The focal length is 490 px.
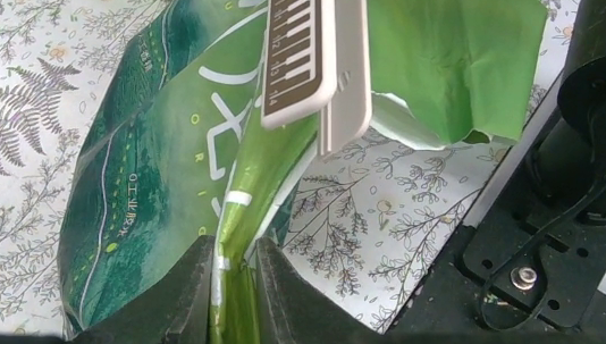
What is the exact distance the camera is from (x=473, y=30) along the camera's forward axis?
0.183 m

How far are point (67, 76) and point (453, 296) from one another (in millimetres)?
346

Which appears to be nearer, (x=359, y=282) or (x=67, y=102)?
(x=359, y=282)

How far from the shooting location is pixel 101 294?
163mm

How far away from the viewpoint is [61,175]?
0.349m

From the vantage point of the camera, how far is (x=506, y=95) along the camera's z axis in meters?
0.177

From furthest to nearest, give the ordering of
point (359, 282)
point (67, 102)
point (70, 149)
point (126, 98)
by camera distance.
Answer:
point (67, 102), point (70, 149), point (359, 282), point (126, 98)

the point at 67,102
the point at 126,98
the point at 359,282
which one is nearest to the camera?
the point at 126,98

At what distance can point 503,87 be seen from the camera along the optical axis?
17.7cm

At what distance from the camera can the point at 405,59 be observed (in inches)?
6.63

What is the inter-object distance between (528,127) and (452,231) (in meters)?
0.104

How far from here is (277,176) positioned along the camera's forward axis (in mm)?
132

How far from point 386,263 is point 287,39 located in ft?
0.757

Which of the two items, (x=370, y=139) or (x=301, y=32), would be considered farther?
(x=370, y=139)

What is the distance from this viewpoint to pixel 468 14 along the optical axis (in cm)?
18.4

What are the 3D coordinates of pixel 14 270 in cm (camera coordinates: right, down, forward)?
(-19.7, 6.7, 31.0)

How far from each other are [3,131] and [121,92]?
210 millimetres

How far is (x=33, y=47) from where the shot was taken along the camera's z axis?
420mm

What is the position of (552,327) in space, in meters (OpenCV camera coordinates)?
(0.140, 0.088, 0.291)

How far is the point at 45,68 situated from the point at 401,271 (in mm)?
339

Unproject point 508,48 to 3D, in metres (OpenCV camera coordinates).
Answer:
(0.071, -0.043, 0.182)

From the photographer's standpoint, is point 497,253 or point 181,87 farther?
point 497,253

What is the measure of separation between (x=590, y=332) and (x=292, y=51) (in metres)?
0.270
